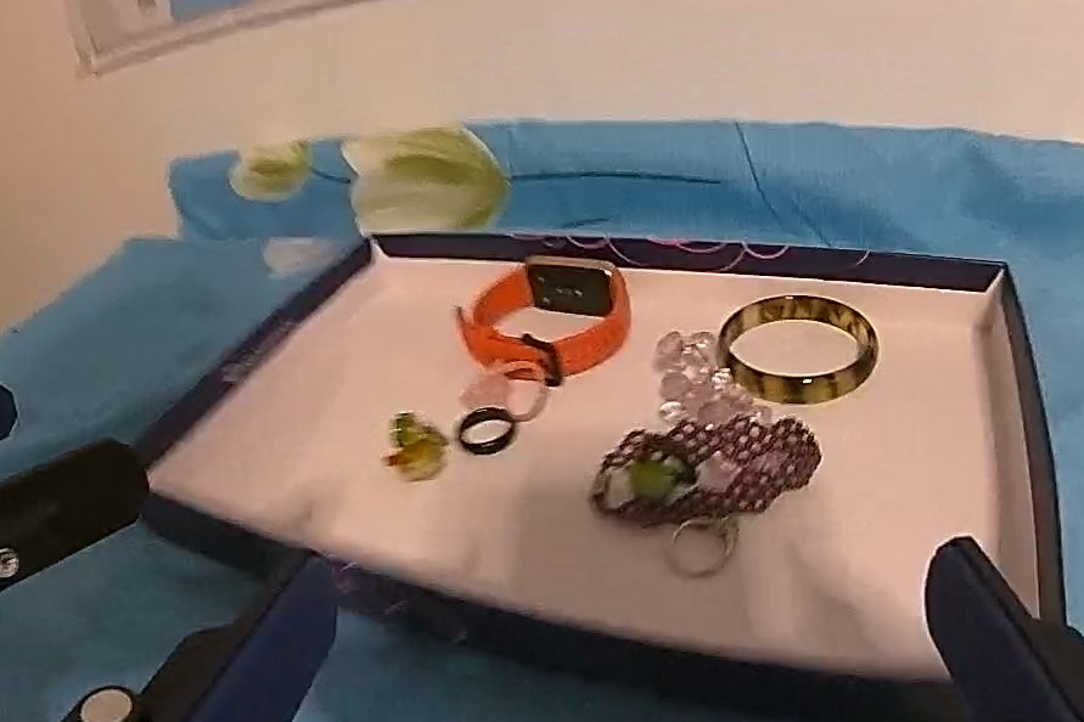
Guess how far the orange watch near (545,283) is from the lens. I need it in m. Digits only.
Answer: 0.321
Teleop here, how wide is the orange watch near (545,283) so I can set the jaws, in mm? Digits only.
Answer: 68
